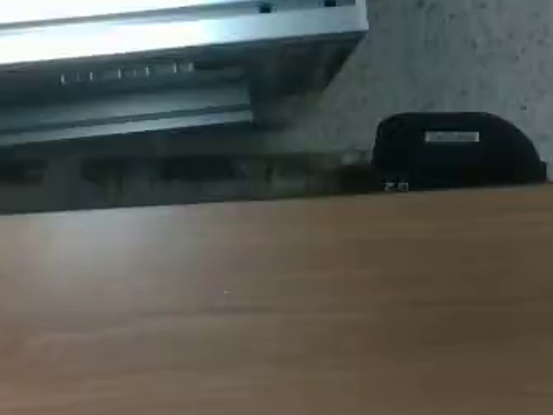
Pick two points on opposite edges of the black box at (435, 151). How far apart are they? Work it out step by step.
Real size ≈ 13.8 cm
Edges: (372, 151), (537, 151)
Size in pixels = 537 − 372 = 165 px
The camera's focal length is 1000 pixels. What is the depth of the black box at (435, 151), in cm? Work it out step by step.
Distance = focal length × real size / size in pixels = 1000 × 13.8 / 165 = 83.6 cm
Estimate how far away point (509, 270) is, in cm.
51.3
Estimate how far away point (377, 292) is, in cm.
51.1
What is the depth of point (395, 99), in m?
1.226
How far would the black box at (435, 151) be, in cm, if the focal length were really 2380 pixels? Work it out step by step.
Distance = focal length × real size / size in pixels = 2380 × 13.8 / 165 = 199.1 cm
